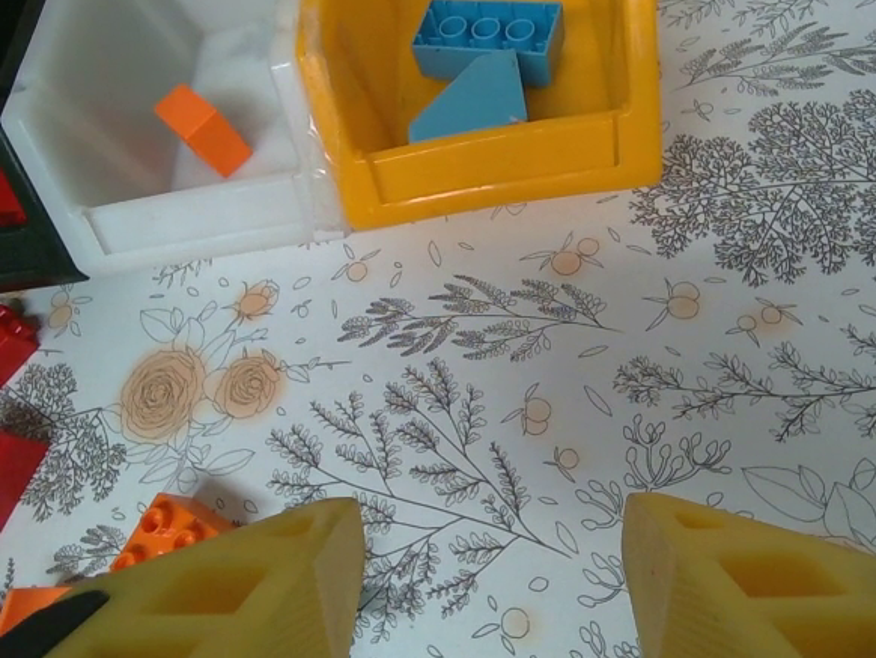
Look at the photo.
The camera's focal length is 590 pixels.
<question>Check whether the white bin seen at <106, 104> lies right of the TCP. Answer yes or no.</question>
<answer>no</answer>
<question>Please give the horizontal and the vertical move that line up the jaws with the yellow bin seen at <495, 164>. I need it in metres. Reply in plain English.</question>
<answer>Approximately 0.004 metres right and 0.025 metres up.</answer>
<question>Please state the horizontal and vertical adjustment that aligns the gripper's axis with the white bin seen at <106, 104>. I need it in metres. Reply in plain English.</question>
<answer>The sideways and vertical offset from the gripper's axis to the white bin seen at <106, 104> is 0.172 metres left and 0.040 metres up.</answer>
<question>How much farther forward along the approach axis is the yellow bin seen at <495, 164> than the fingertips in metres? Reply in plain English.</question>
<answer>The yellow bin seen at <495, 164> is 0.145 metres ahead.</answer>
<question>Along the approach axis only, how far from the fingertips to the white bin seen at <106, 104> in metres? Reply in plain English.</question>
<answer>Something like 0.209 metres.</answer>
